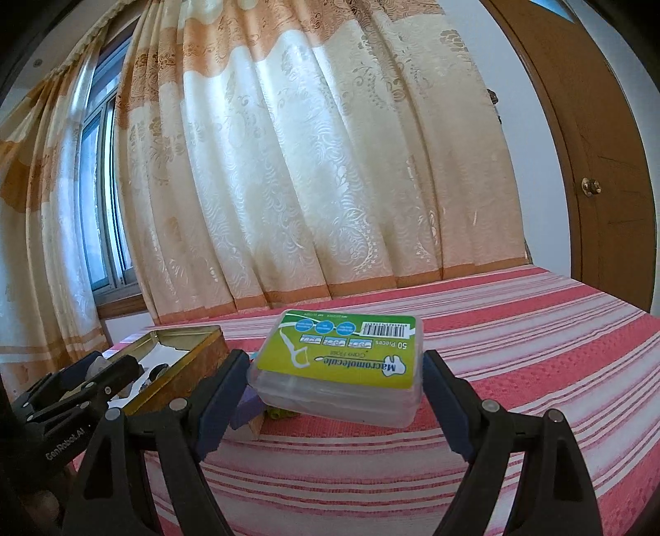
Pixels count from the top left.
Question: I want to know how far point column 471, row 324 is from the camera. [centimetres] No need to be exact. Reply in plain English.
Answer: The z-distance from the camera to point column 471, row 324 is 32 centimetres.

Question: How much distance separates the camera from point column 483, row 214 in centimetres? No need to be exact. Reply in plain English.
Answer: The distance between the lens and point column 483, row 214 is 49 centimetres.

Question: From this vantage point, how far off is point column 386, row 264 in centimetres? No need to be exact. Reply in plain English.
Answer: Point column 386, row 264 appears at a camera distance of 55 centimetres.

Question: Please tell me the depth of point column 314, row 447 as seen from the camera. [centimetres] No need to be exact. Reply in plain English.
Answer: From the viewpoint of this photo, point column 314, row 447 is 18 centimetres away.

